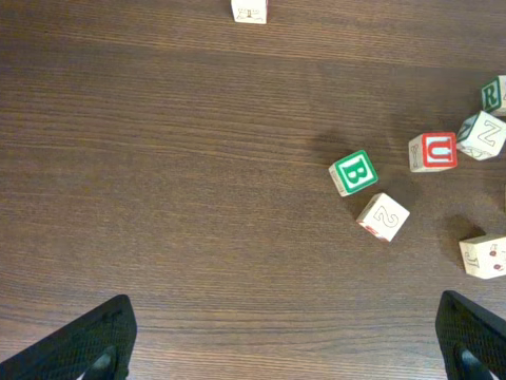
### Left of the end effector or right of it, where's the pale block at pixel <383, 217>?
Should be right.

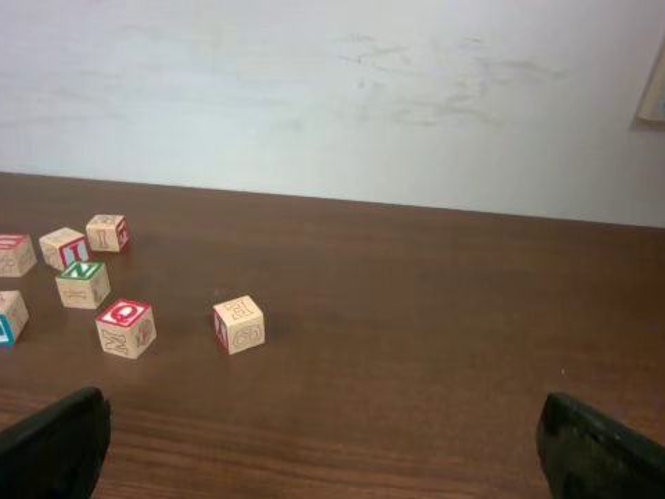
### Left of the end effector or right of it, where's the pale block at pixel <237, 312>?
Should be left.

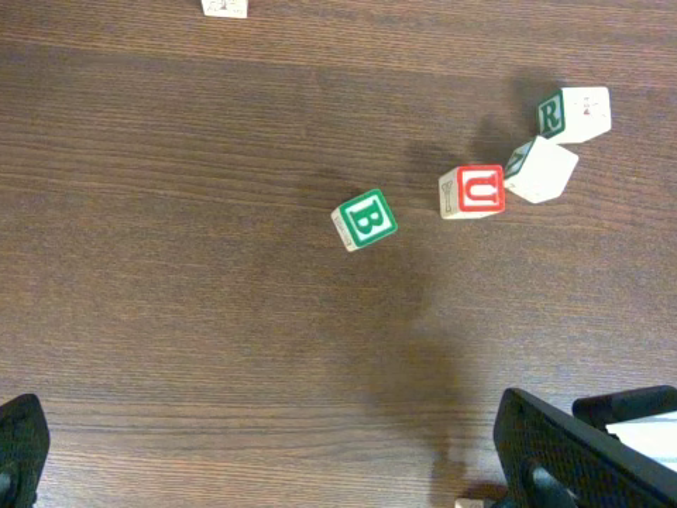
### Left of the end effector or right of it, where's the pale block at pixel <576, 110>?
Should be right.

